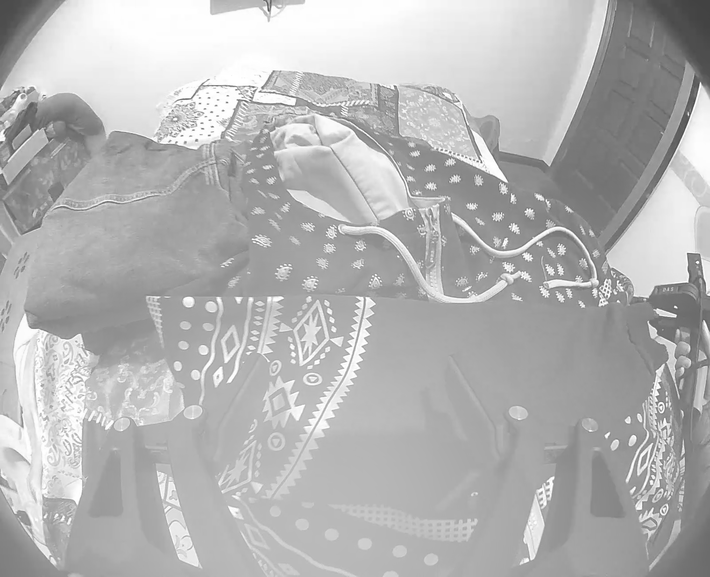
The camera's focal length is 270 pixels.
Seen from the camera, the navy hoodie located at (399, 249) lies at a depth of 0.187 m.
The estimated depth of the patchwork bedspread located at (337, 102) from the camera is 0.473 m.
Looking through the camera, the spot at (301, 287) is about 0.175 m away.
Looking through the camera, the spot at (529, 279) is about 0.202 m away.
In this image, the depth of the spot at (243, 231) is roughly 0.166 m.
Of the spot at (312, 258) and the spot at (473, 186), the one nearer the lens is the spot at (312, 258).
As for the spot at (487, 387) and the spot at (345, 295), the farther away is the spot at (345, 295).
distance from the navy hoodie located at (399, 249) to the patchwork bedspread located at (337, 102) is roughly 0.460 m
